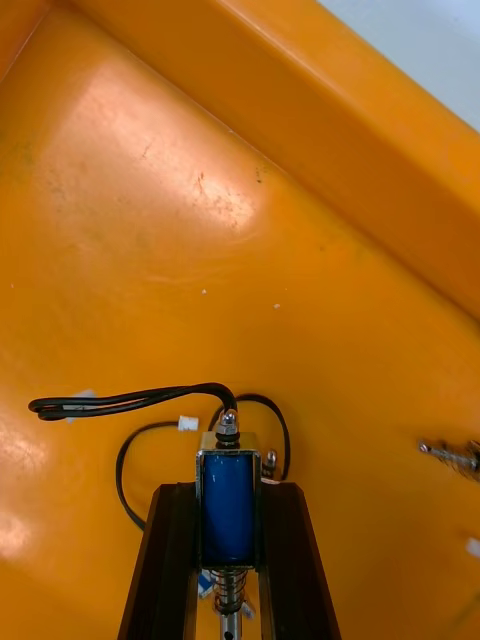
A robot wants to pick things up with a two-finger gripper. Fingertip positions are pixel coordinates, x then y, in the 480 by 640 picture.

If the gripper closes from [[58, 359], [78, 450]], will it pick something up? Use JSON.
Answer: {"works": true}

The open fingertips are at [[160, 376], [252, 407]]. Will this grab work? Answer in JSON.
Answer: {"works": true}

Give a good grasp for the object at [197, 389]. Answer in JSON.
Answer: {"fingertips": [[181, 353], [209, 416]]}

